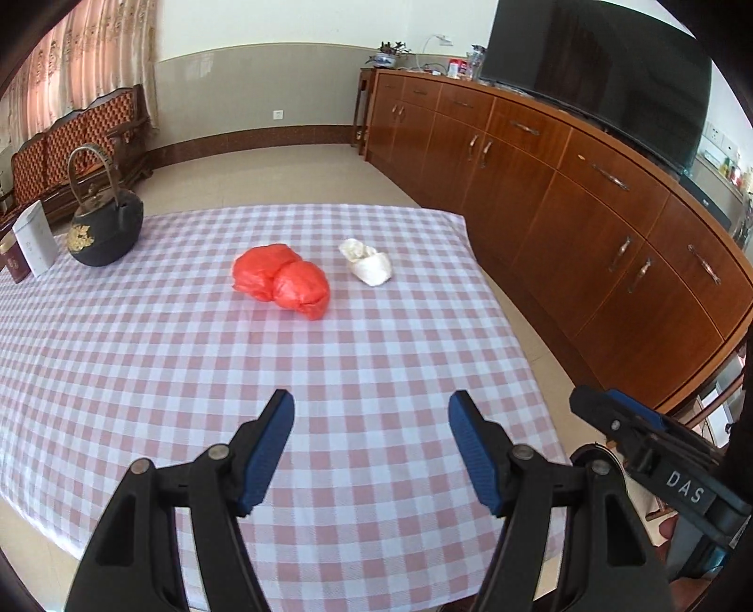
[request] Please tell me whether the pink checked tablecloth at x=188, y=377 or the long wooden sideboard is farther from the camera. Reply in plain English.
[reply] The long wooden sideboard, I'd say.
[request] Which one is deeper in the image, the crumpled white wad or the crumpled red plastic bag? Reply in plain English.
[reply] The crumpled white wad is the more distant one.
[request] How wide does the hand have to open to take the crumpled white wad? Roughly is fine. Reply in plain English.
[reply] 4 centimeters, roughly.
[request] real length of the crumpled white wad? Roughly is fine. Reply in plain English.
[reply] Roughly 7 centimeters at its longest.
